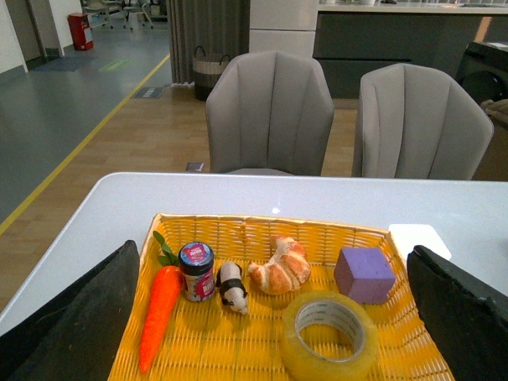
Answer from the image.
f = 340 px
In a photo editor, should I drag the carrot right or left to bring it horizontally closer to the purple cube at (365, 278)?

Right.

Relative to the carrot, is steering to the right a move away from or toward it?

Away from.

